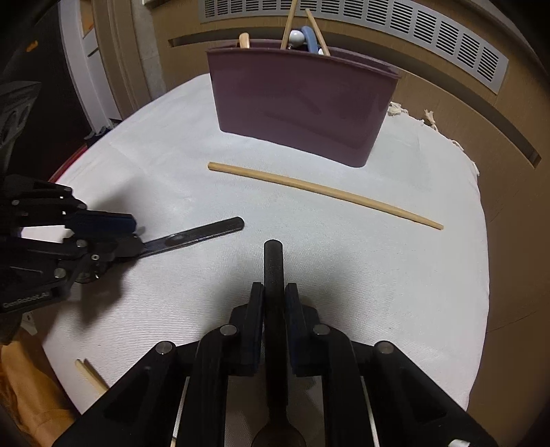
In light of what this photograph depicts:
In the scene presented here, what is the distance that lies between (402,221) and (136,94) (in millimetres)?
680

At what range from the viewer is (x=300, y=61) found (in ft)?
0.43

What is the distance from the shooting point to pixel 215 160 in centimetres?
20.0

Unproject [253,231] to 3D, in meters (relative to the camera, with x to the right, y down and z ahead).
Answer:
(-0.015, -0.001, 0.156)

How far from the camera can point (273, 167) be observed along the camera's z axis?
0.635ft

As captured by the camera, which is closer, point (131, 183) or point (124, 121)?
point (131, 183)

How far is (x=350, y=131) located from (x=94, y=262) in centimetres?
22.7

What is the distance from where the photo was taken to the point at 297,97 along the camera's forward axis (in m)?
0.16

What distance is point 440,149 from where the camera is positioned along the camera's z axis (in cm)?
23.1

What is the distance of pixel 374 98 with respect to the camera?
0.13 metres

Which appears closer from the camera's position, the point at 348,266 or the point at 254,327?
the point at 254,327

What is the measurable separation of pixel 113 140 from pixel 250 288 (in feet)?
1.05

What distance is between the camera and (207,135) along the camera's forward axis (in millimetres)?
227

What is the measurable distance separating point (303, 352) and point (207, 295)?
82mm

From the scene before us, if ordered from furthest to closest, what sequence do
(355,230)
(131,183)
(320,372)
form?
1. (131,183)
2. (355,230)
3. (320,372)

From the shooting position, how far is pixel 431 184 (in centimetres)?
19.2

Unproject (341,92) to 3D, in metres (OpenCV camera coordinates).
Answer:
(0.056, -0.117, 0.141)
